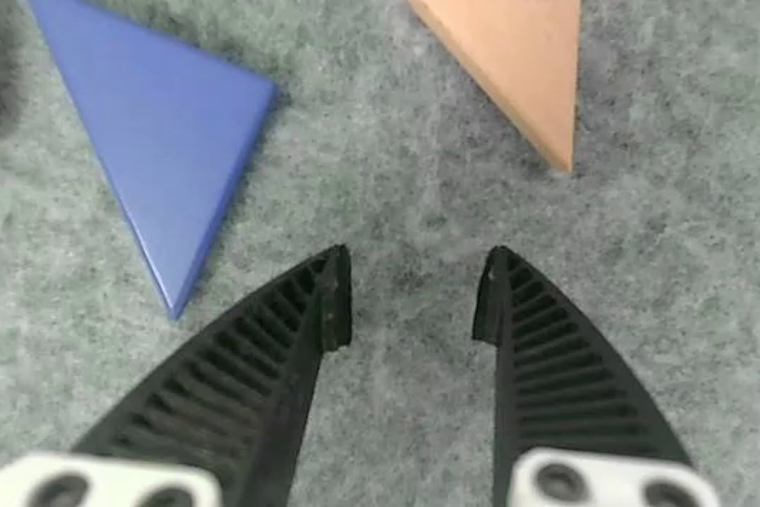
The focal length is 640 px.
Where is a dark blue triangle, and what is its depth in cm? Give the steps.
Location: (152, 117)
Endpoints: (94, 148), (254, 74)
Span in pixels = √((254 − 94)² + (148 − 74)²) = 176 px
True span ≈ 3.1 cm
Depth = focal length × true span ÷ span in pixels = 640 × 3.1 ÷ 176 = 11.3 cm
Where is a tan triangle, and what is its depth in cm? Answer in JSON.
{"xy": [517, 60], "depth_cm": 12.2}
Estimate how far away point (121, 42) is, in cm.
11.3
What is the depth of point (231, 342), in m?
0.097
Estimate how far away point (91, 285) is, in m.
0.124
